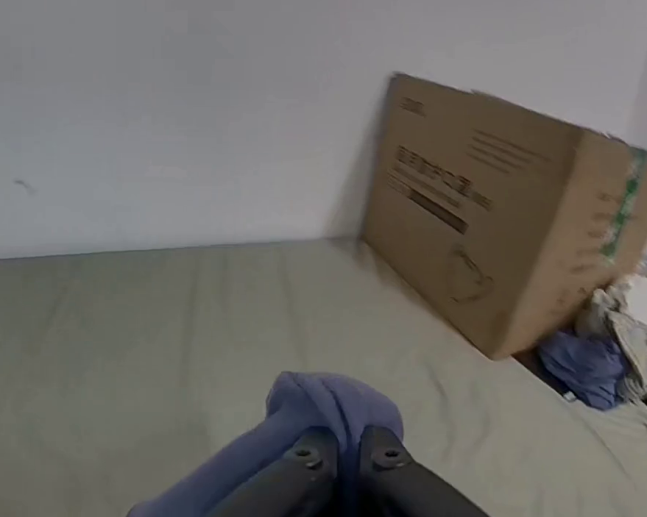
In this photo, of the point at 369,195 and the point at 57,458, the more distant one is the point at 369,195.
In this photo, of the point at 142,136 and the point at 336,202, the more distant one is the point at 336,202.
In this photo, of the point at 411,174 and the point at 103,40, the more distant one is the point at 411,174.
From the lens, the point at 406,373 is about 73.5 centimeters away.
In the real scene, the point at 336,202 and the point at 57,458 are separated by 95.9 centimeters, point to point.
